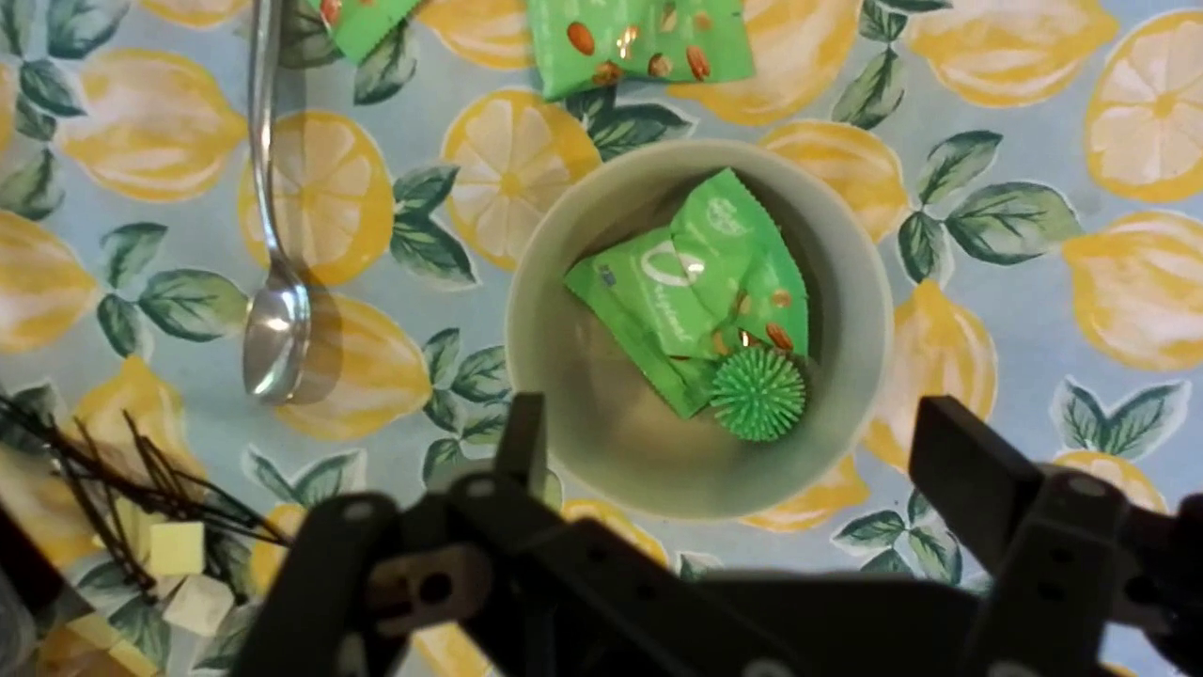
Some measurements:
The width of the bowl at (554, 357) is 6 in.
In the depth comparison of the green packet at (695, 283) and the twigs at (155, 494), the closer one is the green packet.
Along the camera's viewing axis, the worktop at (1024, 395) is 13 in out.
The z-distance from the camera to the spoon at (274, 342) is 12 in.
